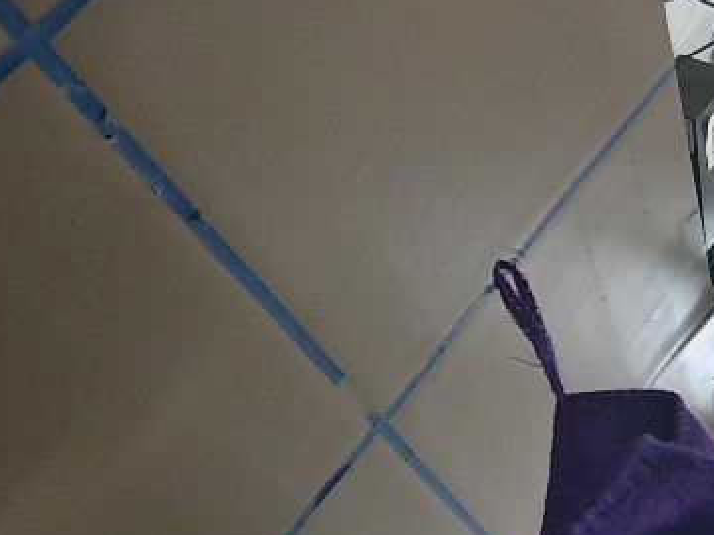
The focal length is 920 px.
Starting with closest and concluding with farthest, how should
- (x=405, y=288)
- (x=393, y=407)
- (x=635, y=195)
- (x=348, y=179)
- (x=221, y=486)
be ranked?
(x=348, y=179)
(x=221, y=486)
(x=405, y=288)
(x=393, y=407)
(x=635, y=195)

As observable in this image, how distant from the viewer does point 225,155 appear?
48.8 centimetres

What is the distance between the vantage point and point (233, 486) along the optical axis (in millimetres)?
607

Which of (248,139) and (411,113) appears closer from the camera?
(248,139)

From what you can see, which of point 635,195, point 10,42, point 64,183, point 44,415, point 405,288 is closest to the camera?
point 10,42

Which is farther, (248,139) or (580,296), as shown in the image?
(580,296)

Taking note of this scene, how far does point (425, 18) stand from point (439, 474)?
40.7 cm

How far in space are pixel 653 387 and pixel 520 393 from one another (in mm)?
301

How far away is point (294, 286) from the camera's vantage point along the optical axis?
0.567 metres

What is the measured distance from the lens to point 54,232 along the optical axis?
0.441m

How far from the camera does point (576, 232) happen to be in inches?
30.74

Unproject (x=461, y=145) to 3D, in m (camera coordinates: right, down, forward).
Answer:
(0.070, -0.083, 0.620)

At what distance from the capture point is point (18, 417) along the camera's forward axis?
472mm

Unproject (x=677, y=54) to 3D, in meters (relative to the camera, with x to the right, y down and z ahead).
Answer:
(0.349, -0.233, 0.976)

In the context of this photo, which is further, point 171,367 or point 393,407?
point 393,407

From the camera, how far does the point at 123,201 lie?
0.459 m

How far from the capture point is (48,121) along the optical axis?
416 mm

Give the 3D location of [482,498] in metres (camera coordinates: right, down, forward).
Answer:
(0.119, 0.219, 0.869)

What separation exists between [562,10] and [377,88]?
17.7 cm

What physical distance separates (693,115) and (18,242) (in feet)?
2.375

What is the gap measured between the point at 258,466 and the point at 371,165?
21.2 centimetres

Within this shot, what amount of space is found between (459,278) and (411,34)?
0.208 metres

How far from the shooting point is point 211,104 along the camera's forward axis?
0.469 metres
